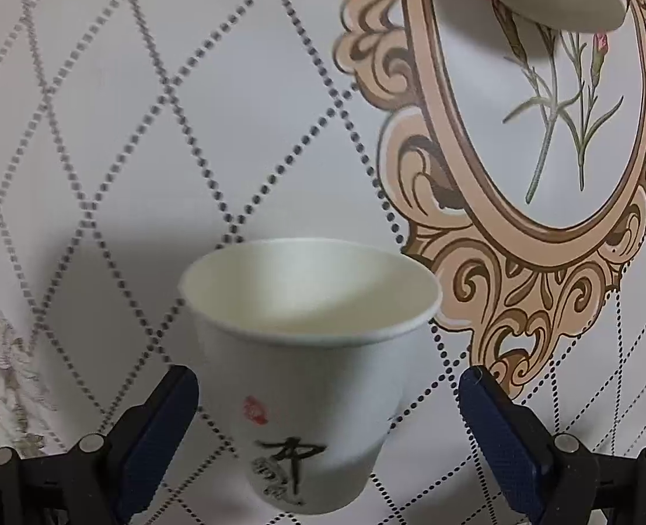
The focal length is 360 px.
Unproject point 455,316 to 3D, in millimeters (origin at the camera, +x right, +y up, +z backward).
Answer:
(60, -24, -154)

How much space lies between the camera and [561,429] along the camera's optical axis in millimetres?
179

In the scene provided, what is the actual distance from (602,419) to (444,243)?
0.198 meters

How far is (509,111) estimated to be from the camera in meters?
0.134

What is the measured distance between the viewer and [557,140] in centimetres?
13.8

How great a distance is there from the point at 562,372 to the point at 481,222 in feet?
0.359

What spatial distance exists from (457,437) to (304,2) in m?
0.226

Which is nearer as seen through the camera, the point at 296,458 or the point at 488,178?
the point at 296,458

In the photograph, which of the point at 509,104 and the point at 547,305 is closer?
the point at 509,104

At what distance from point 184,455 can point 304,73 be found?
19.6cm

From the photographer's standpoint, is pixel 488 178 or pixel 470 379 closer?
pixel 470 379

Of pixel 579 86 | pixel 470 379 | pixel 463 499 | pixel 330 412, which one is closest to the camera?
pixel 330 412

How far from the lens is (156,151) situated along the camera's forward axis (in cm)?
13.1

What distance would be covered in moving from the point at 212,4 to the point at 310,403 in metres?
0.154

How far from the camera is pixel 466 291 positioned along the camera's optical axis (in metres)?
0.152

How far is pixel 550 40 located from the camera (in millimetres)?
126

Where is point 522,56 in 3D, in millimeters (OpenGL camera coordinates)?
(93, 97, -128)

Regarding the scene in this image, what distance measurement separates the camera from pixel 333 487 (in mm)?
102

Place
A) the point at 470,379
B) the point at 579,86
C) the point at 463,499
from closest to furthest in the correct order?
1. the point at 470,379
2. the point at 579,86
3. the point at 463,499

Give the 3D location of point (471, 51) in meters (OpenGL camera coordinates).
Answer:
(0.064, 0.093, -0.127)

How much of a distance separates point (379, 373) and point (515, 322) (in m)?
0.108

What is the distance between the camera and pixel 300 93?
0.130 m

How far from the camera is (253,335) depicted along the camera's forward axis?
2.96 inches
